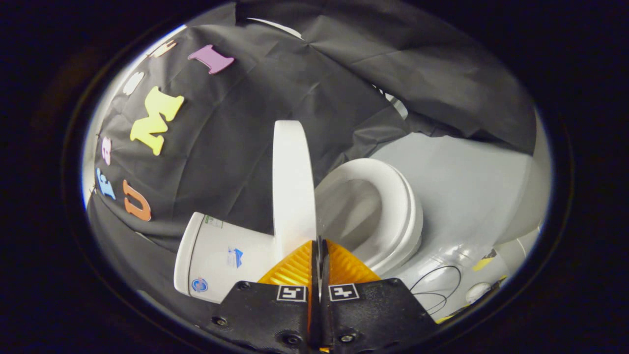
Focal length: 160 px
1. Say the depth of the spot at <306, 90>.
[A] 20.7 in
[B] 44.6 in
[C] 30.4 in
C
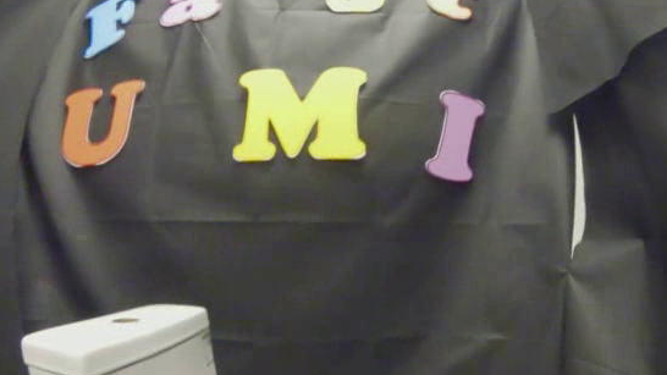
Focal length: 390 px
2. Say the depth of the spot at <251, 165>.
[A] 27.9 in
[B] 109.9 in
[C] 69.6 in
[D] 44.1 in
D
